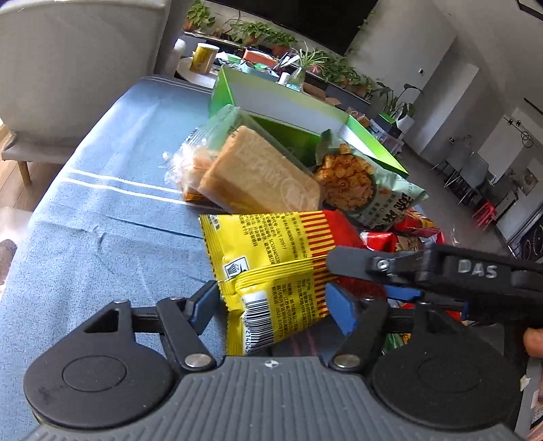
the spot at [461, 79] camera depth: 281.0 cm
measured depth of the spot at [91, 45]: 30.5 cm
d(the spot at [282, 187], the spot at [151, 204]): 10.6 cm
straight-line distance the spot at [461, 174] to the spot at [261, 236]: 460.5 cm
